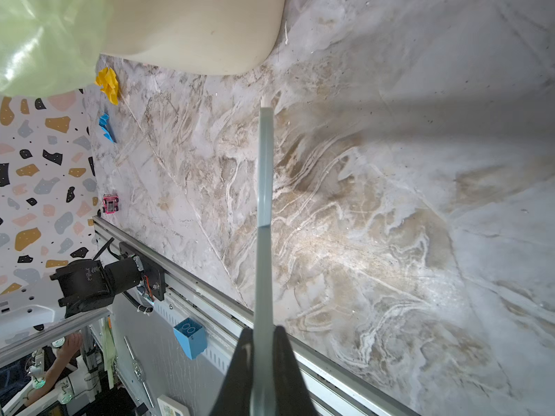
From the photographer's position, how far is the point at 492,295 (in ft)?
0.561

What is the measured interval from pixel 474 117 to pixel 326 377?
0.266 metres

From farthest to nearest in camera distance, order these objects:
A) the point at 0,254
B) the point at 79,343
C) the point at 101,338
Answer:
the point at 79,343, the point at 101,338, the point at 0,254

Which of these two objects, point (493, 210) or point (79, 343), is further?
point (79, 343)

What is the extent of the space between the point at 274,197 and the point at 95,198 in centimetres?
69.8

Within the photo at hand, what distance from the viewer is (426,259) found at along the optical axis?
0.625 ft

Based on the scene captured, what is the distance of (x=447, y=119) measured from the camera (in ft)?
0.551

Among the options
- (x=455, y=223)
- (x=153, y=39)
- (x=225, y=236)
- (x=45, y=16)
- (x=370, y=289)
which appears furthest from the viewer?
(x=225, y=236)

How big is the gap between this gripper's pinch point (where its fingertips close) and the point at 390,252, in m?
0.151

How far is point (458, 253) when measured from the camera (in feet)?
0.583

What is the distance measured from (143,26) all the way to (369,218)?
0.211m

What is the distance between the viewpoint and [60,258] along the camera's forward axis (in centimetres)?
64.1

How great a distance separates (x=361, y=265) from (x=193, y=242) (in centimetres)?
26.9

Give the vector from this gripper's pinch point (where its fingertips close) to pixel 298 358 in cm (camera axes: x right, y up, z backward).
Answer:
(3.1, -12.0, -19.0)

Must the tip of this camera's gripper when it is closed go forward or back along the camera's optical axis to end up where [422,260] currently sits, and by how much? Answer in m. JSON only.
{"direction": "forward", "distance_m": 0.098}

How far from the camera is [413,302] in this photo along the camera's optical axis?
7.90 inches

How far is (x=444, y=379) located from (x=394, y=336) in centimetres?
4.1

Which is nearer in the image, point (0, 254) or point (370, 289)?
point (370, 289)

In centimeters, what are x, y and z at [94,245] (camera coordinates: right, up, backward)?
(-58.3, -11.1, -70.7)

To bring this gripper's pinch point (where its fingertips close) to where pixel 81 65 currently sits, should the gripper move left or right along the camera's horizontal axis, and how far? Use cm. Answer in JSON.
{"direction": "left", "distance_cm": 8.3}

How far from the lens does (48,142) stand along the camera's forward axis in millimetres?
576

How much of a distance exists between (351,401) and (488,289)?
176mm

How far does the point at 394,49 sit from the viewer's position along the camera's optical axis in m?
0.178

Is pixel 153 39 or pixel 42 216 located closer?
pixel 153 39

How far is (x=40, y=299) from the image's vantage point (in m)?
0.364

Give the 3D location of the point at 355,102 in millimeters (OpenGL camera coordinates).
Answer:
(64, 83, -200)

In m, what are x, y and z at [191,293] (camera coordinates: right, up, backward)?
(-0.155, -0.142, -0.409)
